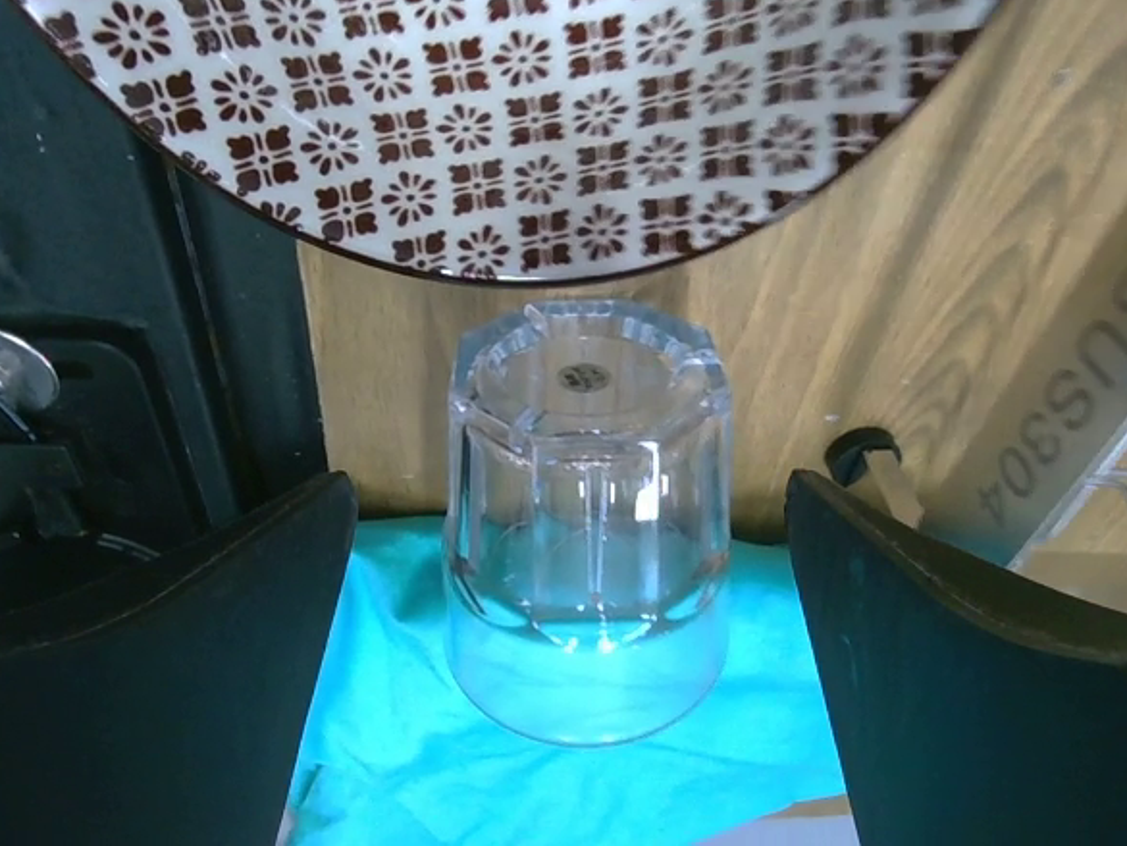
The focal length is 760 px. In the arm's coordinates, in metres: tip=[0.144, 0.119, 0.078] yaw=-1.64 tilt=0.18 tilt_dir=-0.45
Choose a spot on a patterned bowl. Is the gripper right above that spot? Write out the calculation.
Patterned bowl: at (457, 99)
Spot straight below the gripper: (560, 404)
Offset right in the picture ≈ -0.014 m
Offset up in the picture ≈ 0.071 m
Picture right, in the arm's axes = (cos(yaw), sin(yaw)) = (cos(-1.64), sin(-1.64)) = (-0.069, -0.998)
Picture up, in the arm's axes = (-sin(yaw), cos(yaw)) = (0.998, -0.069)
Move = offset right * picture right + offset up * picture up = -0.014 * (-0.069, -0.998) + 0.071 * (0.998, -0.069) = (0.072, 0.009) m
New position = tip + move = (0.144, 0.119) + (0.072, 0.009) = (0.216, 0.128) m
Distance to move = sqrt(0.072^2 + 0.009^2) = 0.073 m
Lined up (within 0.02 m)? 0.073 >= 0.02, so no
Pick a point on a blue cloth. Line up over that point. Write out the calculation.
Blue cloth: at (405, 767)
Spot straight below the gripper: (560, 404)
Offset right in the picture ≈ -0.070 m
Offset up in the picture ≈ -0.205 m
Picture right, in the arm's axes = (cos(yaw), sin(yaw)) = (cos(-1.64), sin(-1.64)) = (-0.069, -0.998)
Picture up, in the arm's axes = (-sin(yaw), cos(yaw)) = (0.998, -0.069)
Move = offset right * picture right + offset up * picture up = -0.070 * (-0.069, -0.998) + (-0.205) * (0.998, -0.069) = (-0.200, 0.084) m
New position = tip + move = (0.144, 0.119) + (-0.200, 0.084) = (-0.056, 0.203) m
Distance to move = sqrt((-0.200)^2 + 0.084^2) = 0.217 m
Already lined up (within 0.02 m)? 0.217 >= 0.02, so no
